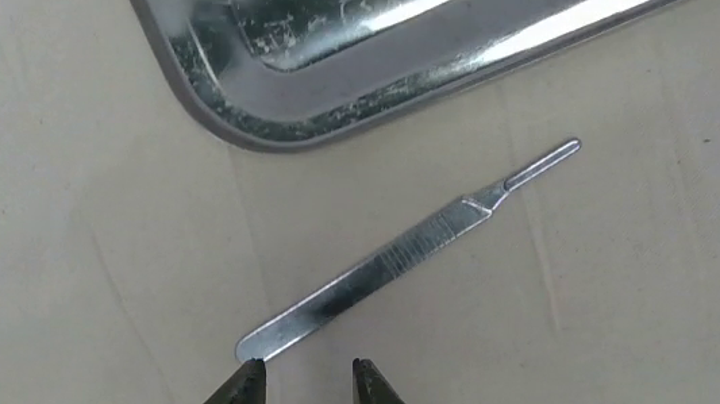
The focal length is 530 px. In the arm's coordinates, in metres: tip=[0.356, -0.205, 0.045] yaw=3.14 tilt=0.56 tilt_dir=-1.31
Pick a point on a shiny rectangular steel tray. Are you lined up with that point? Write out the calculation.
Shiny rectangular steel tray: pixel (287, 50)
Where the gripper would land: (325, 331)
Error right in the picture: about -0.011 m
Error up in the picture: about 0.084 m
Picture right, in the arm's axes = (cos(yaw), sin(yaw)) = (cos(3.14), sin(3.14)) = (-1.000, 0.002)
Picture up, in the arm's axes = (-sin(yaw), cos(yaw)) = (-0.002, -1.000)
Move = error right * picture right + error up * picture up = -0.011 * (-1.000, 0.002) + 0.084 * (-0.002, -1.000) = (0.011, -0.084) m
Goal = tip + move = (0.356, -0.205) + (0.011, -0.084) = (0.367, -0.289) m
Length of the move = sqrt(0.011^2 + (-0.084)^2) = 0.085 m
Lined up (within 0.02 m)? 0.085 >= 0.02, so no
